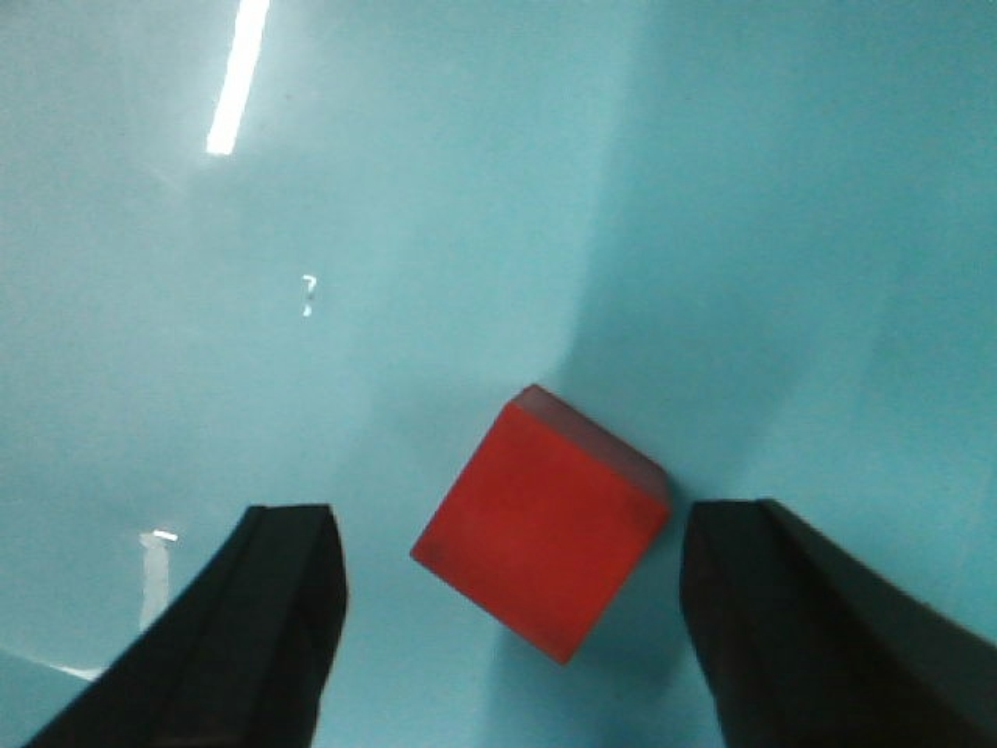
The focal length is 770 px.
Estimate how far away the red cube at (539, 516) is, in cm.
13.8
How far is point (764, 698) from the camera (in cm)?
7.7
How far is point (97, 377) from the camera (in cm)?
19.7
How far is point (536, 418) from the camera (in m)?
0.142
